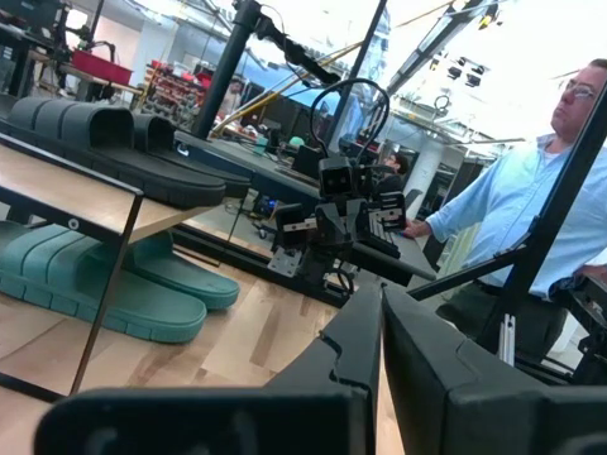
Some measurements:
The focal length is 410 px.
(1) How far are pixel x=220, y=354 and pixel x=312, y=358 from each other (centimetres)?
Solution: About 34.6 cm, straight-line.
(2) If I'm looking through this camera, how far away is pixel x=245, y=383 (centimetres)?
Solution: About 36.7 cm.
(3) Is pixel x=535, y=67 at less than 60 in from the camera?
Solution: no
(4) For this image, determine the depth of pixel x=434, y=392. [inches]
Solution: Somewhere near 2.4 in.
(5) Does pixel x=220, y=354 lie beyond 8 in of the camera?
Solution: yes
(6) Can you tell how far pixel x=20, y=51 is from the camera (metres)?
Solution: Maybe 2.547 m.
